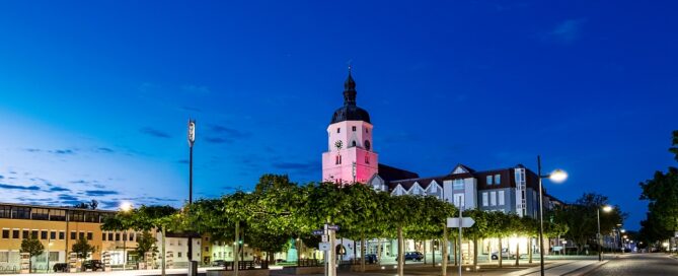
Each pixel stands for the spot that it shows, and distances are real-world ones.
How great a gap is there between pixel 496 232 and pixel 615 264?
20.6 m

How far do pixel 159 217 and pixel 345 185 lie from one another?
13.1 metres

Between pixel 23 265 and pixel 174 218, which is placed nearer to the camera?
pixel 174 218

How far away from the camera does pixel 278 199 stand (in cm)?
2922

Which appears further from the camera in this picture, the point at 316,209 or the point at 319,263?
the point at 319,263

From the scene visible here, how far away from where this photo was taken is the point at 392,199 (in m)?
33.0

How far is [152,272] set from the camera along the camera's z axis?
186 feet

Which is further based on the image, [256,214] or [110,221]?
[110,221]

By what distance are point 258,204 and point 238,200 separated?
57.1 inches

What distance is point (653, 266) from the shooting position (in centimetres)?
6153

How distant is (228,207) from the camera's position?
32438 millimetres

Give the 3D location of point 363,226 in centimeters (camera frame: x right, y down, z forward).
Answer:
(114, 416, 3127)

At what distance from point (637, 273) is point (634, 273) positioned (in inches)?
10.0

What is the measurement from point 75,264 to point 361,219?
4885 centimetres

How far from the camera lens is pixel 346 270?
53.5 m

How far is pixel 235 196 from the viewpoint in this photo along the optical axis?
107 ft

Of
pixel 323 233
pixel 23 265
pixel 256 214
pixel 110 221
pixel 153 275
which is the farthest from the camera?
pixel 23 265

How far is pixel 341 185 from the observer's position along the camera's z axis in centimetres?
2927

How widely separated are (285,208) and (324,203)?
6.89 feet

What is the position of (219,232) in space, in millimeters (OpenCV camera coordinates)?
(-6953, 5509, 38750)

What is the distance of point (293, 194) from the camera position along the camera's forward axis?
2869 cm

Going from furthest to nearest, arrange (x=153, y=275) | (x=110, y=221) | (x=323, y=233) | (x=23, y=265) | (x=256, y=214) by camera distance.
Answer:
(x=23, y=265), (x=153, y=275), (x=110, y=221), (x=256, y=214), (x=323, y=233)

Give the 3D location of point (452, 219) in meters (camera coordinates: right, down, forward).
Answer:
(4.66, 3.35, 27.34)
